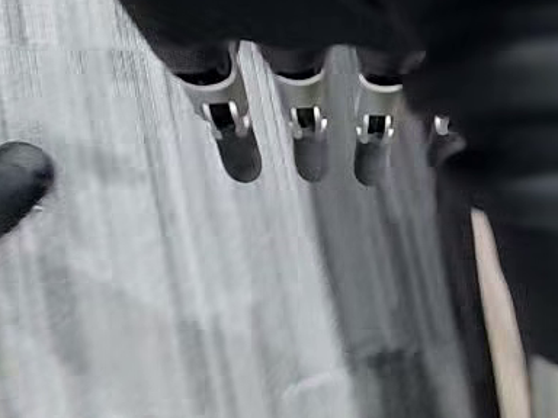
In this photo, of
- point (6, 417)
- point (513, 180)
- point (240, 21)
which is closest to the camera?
point (513, 180)

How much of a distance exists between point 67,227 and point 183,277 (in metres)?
0.145

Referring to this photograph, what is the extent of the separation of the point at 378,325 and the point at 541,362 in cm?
55.8

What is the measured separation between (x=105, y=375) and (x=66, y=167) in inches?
10.02

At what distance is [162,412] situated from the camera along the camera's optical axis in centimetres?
55.9

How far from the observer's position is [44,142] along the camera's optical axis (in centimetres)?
59.2

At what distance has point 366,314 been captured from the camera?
595mm

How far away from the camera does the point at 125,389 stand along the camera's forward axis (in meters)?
0.560

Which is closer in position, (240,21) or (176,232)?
(240,21)

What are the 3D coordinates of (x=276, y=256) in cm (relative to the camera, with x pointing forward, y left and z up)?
(59.9, 0.1, -6.4)

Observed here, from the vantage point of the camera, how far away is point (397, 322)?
0.596 meters

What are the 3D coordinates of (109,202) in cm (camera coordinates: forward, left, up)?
(59.0, 20.4, 0.7)

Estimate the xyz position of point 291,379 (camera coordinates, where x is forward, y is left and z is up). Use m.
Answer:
(0.576, -0.017, -0.225)

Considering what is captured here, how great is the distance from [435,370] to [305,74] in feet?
1.847

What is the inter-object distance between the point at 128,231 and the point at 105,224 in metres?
0.027

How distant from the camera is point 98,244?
1.901 ft

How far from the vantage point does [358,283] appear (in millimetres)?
600

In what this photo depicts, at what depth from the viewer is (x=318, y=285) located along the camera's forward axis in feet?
1.958

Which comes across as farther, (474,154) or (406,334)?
(406,334)

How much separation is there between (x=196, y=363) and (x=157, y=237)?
0.166 meters

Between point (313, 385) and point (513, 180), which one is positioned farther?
point (313, 385)

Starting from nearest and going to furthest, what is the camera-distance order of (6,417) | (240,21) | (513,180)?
(513,180), (240,21), (6,417)

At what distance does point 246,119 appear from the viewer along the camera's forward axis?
152 mm
